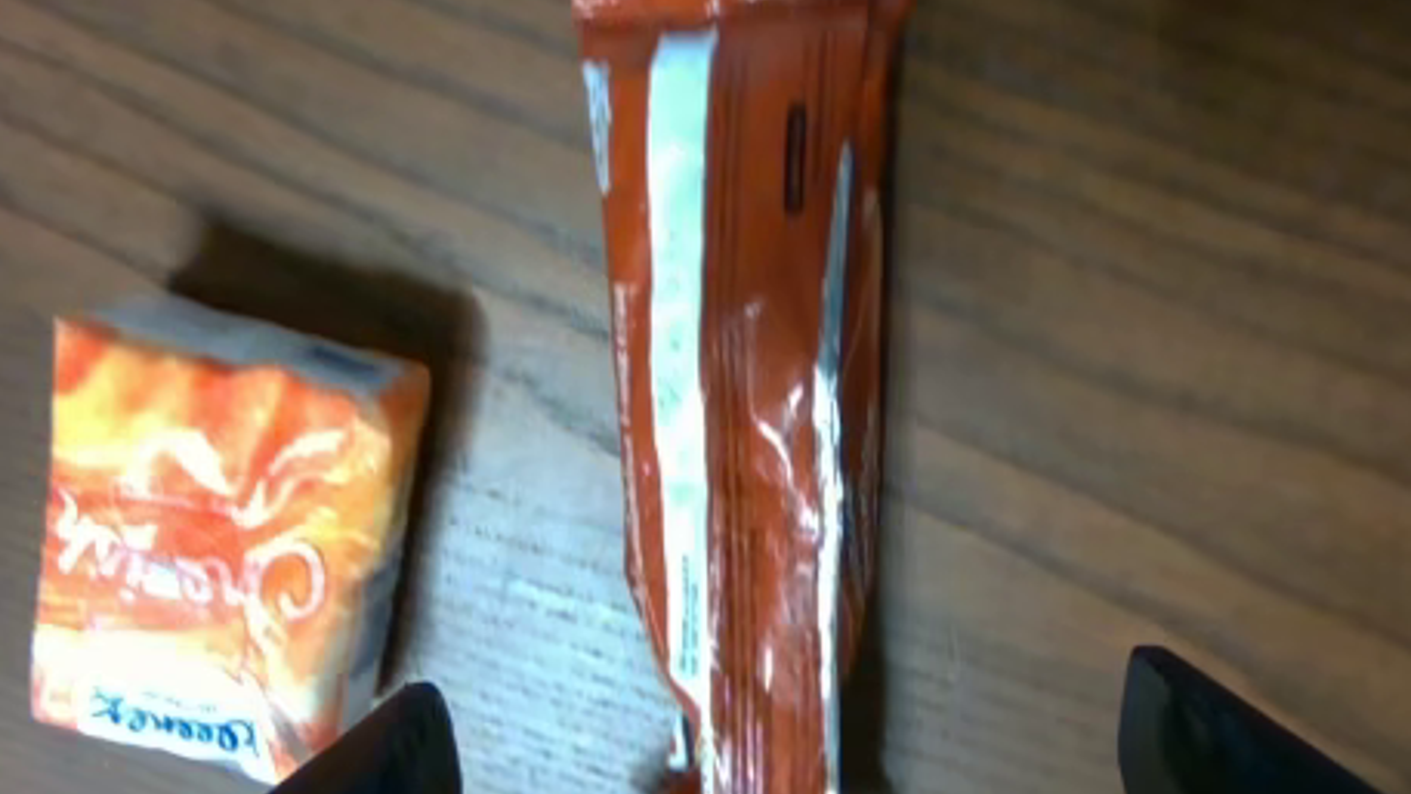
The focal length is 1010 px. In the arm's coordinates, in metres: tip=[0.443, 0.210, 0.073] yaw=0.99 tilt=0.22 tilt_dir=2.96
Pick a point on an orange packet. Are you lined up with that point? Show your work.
Orange packet: at (236, 424)
Spot straight below the gripper: (787, 575)
Offset right in the image ≈ -0.082 m
Offset up in the image ≈ 0.016 m
Image right, in the arm's axes = (cos(yaw), sin(yaw)) = (cos(0.99), sin(0.99)) = (0.549, 0.836)
Image up, in the arm's axes = (-sin(yaw), cos(yaw)) = (-0.836, 0.549)
Move = offset right × image right + offset up × image up = -0.082 × (0.549, 0.836) + 0.016 × (-0.836, 0.549) = (-0.058, -0.060) m
Target = tip + move = (0.443, 0.210) + (-0.058, -0.060) = (0.385, 0.150) m
Distance to move = √((-0.058)² + (-0.060)²) = 0.083 m
Lined up (within 0.02 m)? 0.083 ≥ 0.02, so no
